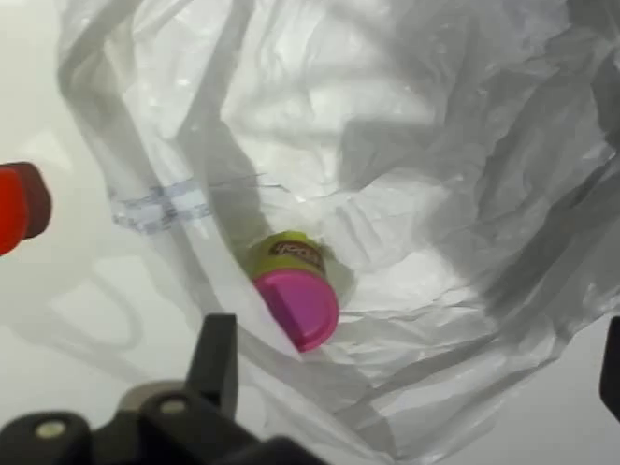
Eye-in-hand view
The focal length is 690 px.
Does the pink lid near 305,307 have a width larger than 1.8 cm?
A. No
B. Yes
Answer: B.
Tell me the distance from the camera to the pink lid near 305,307.
A. 59.2 cm
B. 34.5 cm
Answer: B.
